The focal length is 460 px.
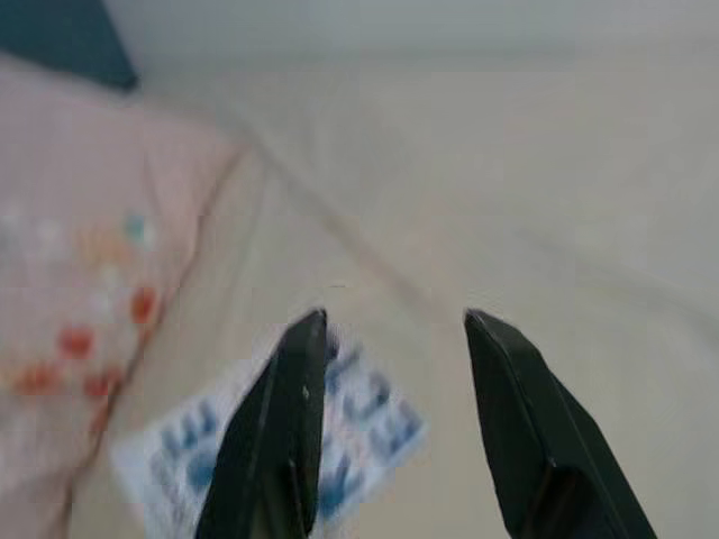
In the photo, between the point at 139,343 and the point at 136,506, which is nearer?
the point at 136,506

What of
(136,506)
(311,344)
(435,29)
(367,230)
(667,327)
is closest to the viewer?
(311,344)

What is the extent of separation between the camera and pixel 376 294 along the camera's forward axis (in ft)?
1.575

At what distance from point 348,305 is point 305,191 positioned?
207mm

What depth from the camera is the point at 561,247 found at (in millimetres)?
500

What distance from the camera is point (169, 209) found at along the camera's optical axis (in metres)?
0.527

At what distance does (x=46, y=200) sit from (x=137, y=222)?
8.4 centimetres

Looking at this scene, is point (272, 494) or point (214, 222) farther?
point (214, 222)

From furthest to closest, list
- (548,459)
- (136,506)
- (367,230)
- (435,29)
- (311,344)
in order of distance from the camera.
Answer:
1. (435,29)
2. (367,230)
3. (136,506)
4. (311,344)
5. (548,459)

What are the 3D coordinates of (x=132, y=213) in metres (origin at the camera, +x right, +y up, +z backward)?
(-0.245, 0.056, -0.492)

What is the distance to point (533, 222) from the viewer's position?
0.530 m

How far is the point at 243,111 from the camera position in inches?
30.92

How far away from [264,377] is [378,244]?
0.450 metres

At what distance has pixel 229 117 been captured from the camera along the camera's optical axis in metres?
0.776

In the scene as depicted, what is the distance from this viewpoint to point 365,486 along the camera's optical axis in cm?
34.9

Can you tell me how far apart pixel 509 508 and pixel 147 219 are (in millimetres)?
501

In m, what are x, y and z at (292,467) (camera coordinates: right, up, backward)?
(-0.010, -0.031, -0.069)

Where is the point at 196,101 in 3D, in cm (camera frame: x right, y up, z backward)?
(-29.3, 29.8, -82.3)

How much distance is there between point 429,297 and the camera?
1.543 ft

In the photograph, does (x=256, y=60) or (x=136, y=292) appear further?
(x=256, y=60)

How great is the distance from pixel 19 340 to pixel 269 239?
269 millimetres

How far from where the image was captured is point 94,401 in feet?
1.275

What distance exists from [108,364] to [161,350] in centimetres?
6.6
